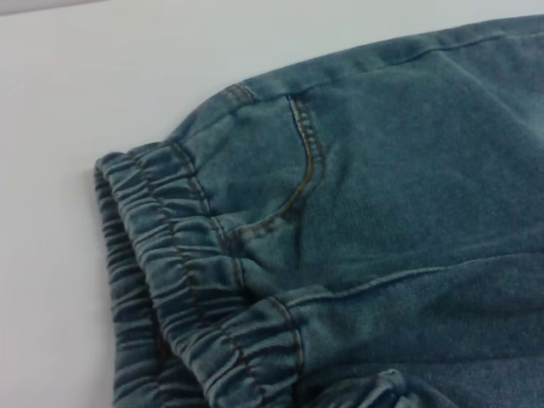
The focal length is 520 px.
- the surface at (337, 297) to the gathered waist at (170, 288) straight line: 80 mm.
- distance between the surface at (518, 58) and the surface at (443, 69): 61 mm.
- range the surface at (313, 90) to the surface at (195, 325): 172 mm.
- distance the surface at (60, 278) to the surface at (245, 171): 111 mm.
